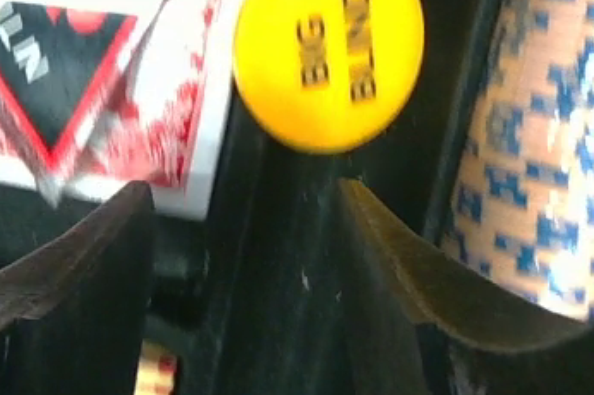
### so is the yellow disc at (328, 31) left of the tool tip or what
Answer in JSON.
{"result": false}

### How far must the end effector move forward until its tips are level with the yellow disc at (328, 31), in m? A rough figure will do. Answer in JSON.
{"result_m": 0.03}

